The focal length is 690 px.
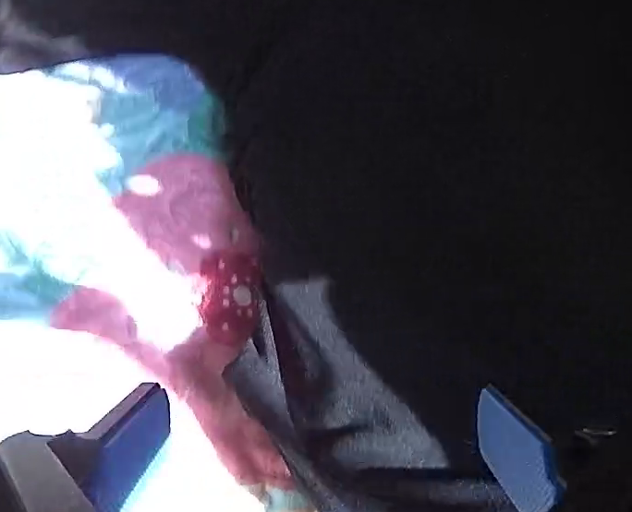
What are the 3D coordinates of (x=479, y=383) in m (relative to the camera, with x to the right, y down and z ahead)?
(0.060, 0.047, 0.249)

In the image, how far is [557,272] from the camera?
0.278 metres

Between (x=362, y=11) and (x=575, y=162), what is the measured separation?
0.540 feet

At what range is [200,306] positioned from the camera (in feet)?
0.945

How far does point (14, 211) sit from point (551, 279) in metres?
0.255

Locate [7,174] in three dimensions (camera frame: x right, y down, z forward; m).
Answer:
(-0.164, -0.042, 0.340)

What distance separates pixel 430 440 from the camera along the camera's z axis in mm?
236

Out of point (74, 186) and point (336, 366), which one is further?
point (74, 186)

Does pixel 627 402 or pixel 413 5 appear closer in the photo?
pixel 627 402

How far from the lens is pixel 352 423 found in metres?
0.242

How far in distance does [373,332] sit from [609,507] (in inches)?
7.42

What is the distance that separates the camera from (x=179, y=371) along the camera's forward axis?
0.269 metres

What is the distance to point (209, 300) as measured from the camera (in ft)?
0.951

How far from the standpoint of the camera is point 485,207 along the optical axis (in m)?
0.303

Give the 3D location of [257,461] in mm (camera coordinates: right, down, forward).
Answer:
(-21, 76, 246)

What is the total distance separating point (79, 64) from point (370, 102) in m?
0.187

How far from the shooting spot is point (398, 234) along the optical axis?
0.295m

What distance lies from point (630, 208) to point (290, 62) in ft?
0.644

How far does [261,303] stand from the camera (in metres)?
0.279

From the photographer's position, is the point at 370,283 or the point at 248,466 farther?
the point at 370,283

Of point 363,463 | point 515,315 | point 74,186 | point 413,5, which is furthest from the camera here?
point 413,5

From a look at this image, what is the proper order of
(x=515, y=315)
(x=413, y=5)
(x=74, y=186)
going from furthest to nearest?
(x=413, y=5) → (x=74, y=186) → (x=515, y=315)

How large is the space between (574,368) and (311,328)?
103mm
